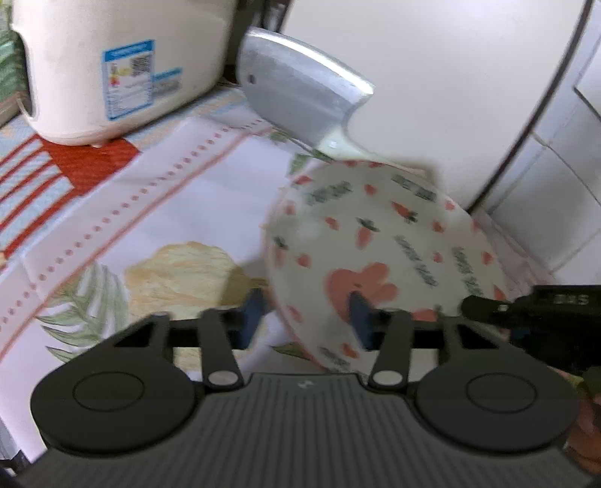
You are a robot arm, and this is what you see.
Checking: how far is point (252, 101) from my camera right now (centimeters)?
Roughly 28.6 cm.
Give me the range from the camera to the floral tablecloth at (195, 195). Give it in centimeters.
Around 20.3 cm.
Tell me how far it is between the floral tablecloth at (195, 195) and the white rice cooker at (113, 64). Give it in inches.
That's roughly 5.2 in.
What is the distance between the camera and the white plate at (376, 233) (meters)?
The camera is 0.222 m from the white plate at (376, 233).
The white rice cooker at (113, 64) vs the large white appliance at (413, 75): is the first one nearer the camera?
yes
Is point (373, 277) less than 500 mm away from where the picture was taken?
yes
